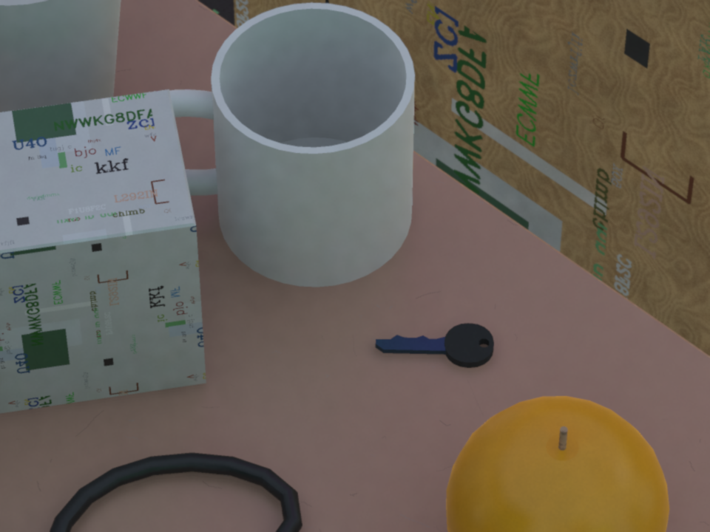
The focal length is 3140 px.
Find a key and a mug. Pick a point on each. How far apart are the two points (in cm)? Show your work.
Key: pixel (451, 345), depth ≈ 114.9 cm
Mug: pixel (309, 103), depth ≈ 119.6 cm
Offset in the image plane ≈ 10.5 cm
Depth offset = 119.6 - 114.9 = 4.7 cm
Distance = √(offset in the image plane² + depth offset²) = √(10.5² + 4.7²) = 11.5 cm
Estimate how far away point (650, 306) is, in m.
1.793
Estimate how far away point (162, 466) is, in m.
1.112
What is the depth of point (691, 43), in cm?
161.5
